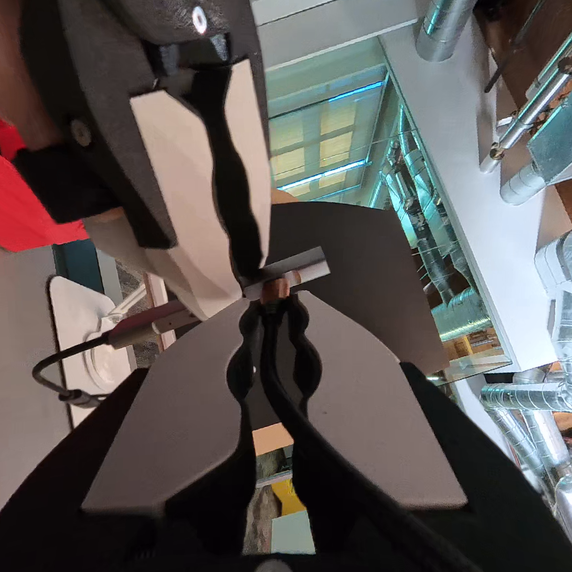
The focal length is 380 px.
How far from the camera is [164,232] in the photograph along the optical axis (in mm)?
113

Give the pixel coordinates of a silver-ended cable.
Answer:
[145,327]

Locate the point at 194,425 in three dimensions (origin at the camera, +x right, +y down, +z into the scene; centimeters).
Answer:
(-1.9, 3.0, 7.6)

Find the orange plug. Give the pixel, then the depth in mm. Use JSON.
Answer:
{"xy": [275, 289], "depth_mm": 147}

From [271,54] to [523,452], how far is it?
13.023 ft

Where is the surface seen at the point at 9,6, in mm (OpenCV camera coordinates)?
(-70, -70, 102)

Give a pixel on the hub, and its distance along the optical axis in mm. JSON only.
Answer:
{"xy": [308, 264], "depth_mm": 161}

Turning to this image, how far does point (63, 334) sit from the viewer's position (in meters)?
0.457

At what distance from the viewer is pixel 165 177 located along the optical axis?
11.1cm

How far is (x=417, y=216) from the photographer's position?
457.9cm

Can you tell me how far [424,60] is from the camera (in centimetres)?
330.2

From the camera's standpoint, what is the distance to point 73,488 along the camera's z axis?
0.205 ft

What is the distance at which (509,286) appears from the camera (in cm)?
276.1

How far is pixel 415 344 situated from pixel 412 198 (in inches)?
165.78

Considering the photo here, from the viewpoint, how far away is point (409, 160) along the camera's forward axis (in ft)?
13.258

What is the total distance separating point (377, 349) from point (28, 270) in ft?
1.550
